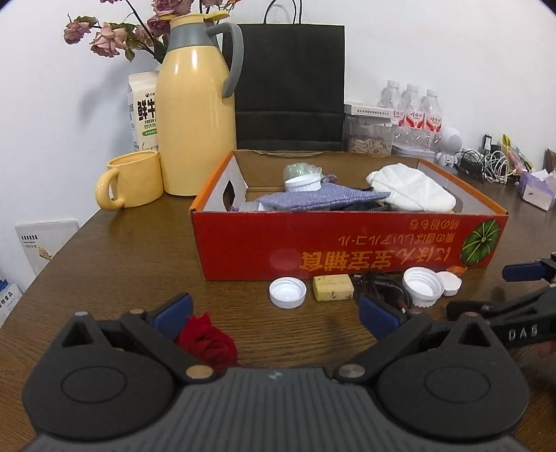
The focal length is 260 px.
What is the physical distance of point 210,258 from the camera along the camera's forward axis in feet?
0.70

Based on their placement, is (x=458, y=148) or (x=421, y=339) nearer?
(x=421, y=339)

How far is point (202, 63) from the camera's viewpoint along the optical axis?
323 millimetres

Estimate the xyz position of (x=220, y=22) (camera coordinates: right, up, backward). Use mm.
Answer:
(-134, 503, -462)

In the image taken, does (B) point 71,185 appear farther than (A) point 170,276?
Yes

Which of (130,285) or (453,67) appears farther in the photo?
(453,67)

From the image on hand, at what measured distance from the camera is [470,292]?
20.3cm

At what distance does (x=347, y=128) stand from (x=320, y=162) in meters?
0.18

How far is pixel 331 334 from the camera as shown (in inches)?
7.03

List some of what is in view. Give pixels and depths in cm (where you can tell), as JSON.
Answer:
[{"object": "yellow thermos", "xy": [196, 104], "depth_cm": 34.4}, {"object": "red fabric flower", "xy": [208, 342]}, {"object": "tan block", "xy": [333, 287], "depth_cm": 20.6}, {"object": "milk carton", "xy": [142, 111], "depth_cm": 40.5}, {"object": "black paper bag", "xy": [289, 83], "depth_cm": 46.5}, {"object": "seed jar", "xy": [369, 135], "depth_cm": 50.6}]

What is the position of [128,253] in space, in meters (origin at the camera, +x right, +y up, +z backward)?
(-0.175, -0.025, -0.271)

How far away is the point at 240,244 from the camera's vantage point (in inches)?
8.13

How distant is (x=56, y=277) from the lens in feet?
0.73

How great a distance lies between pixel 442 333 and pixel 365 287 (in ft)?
0.42

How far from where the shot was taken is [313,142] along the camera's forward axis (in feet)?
1.71

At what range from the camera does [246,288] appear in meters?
0.22

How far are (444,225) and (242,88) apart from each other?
0.45 metres

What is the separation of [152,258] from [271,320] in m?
0.15
